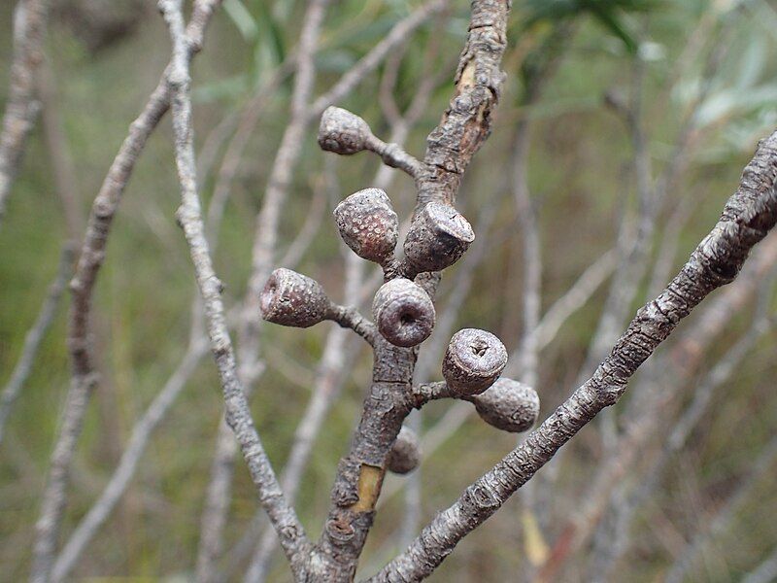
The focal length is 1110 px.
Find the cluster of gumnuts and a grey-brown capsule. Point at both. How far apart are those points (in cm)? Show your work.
Cluster of gumnuts: at (404, 293), depth ≈ 11.8 cm
Grey-brown capsule: at (368, 224), depth ≈ 12.5 cm
Difference in the image plane ≈ 0.9 cm
Depth difference = 12.5 - 11.8 = 0.7 cm
Straight-line distance = √(difference in the image plane² + depth difference²) = √(0.9² + 0.7²) = 1.1 cm
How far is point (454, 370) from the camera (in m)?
0.119
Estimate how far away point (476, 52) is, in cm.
13.7
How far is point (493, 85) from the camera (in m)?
0.136
